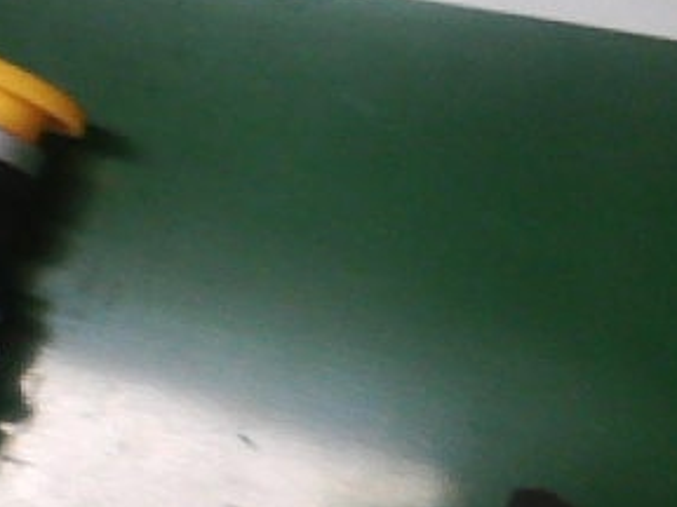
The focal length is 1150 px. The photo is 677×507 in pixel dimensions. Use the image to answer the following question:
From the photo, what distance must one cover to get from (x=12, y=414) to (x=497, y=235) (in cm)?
10.4

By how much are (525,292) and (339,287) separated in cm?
3.5

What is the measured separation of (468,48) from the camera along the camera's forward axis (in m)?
0.243

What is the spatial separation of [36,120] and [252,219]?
4.9cm

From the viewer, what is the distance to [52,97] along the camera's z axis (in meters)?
0.214

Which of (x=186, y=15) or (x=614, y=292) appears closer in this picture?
(x=614, y=292)

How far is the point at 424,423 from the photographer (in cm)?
22.5

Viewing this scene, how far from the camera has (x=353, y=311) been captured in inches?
9.11

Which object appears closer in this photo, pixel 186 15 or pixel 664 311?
pixel 664 311

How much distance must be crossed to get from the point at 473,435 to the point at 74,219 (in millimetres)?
92

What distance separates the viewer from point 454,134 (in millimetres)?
239

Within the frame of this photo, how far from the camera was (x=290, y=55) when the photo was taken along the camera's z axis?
0.245m

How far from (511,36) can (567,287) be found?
5.3 cm

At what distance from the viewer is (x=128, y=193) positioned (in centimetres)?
24.1

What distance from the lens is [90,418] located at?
230 millimetres

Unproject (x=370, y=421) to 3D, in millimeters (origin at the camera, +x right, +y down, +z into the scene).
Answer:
(6, 32, 226)

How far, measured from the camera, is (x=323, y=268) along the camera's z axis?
9.21 inches

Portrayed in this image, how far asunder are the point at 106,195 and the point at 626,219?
103 mm

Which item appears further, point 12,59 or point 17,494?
point 12,59

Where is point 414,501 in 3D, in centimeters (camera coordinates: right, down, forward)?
(1.4, 4.7, 22.2)

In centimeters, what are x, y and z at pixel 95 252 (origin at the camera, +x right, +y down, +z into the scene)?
(-5.1, 0.0, 23.8)
